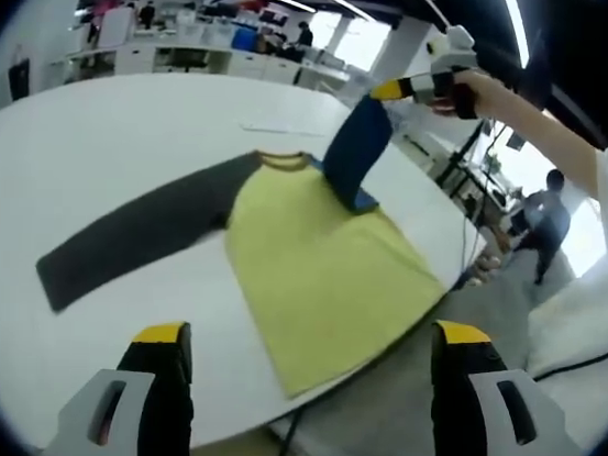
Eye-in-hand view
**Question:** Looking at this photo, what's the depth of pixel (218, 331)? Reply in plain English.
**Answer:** Estimated at 8.8 inches.

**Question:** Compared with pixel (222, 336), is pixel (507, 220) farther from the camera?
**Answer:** yes

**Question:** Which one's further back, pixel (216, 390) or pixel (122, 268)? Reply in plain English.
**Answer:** It would be pixel (122, 268).

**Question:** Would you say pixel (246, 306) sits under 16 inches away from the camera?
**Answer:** yes

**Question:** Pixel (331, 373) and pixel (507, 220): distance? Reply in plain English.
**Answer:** Looks like 92.2 inches.

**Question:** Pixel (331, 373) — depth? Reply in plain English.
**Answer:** I'd estimate 9.2 inches.

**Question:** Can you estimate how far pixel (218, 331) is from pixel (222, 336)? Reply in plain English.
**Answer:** It's about 0.3 inches.

